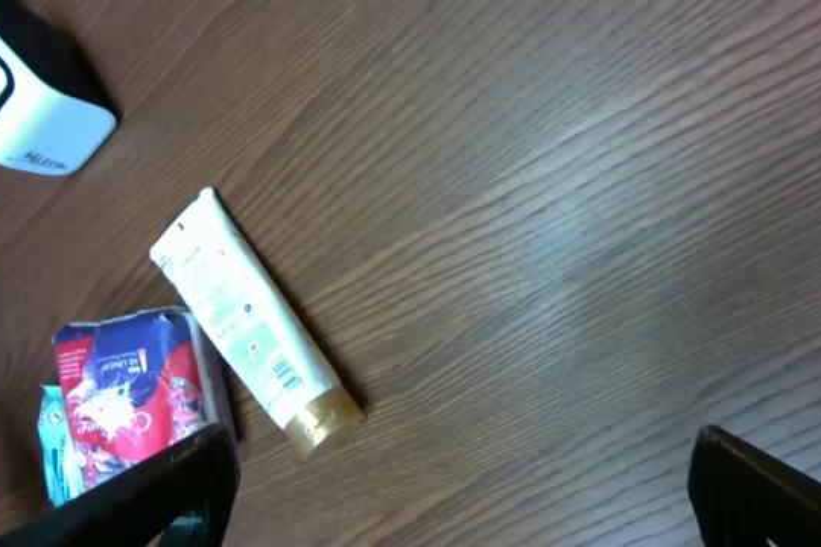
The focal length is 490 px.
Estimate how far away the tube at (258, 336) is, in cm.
37.7
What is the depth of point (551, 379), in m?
0.31
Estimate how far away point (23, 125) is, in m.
0.37
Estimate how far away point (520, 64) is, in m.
0.30
